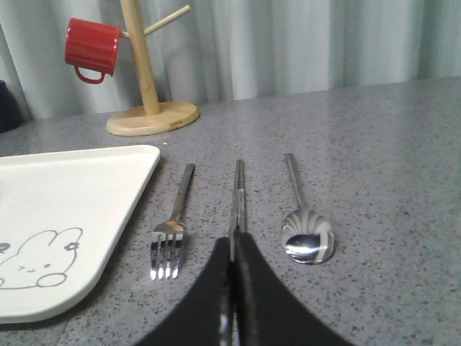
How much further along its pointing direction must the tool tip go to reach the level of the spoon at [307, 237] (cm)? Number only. 11.9
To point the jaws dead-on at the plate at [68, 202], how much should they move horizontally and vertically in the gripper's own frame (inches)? left: 6.4 and down: 3.5
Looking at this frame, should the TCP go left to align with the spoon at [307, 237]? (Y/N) N.
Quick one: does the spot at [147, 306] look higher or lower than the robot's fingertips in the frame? Lower.
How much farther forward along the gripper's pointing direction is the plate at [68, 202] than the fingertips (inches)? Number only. 8.6
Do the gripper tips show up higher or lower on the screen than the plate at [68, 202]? Lower.
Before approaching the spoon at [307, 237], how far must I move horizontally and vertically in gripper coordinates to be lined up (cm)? right: 5.2 and down: 6.5
